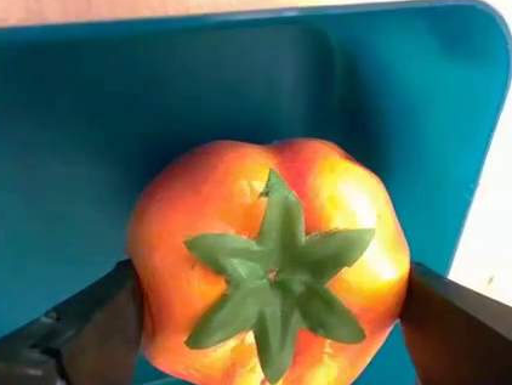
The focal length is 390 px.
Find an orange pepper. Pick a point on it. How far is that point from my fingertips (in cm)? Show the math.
Where the fingertips would meet: at (275, 284), depth ≈ 10.9 cm
Orange pepper: at (268, 250), depth ≈ 8.8 cm
Ahead = object depth - fingertip depth = 8.8 - 10.9 = -2.1 cm
Right of the fingertips ≈ -0.3 cm
Down from the fingertips ≈ -1.1 cm
Straight-line distance = √(ahead² + right² + down²) = √((-2.1)² + (-0.3)² + (-1.1)²) = 2.4 cm
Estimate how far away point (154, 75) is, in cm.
13.1
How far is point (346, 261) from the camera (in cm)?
8.8
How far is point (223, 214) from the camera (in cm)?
8.9
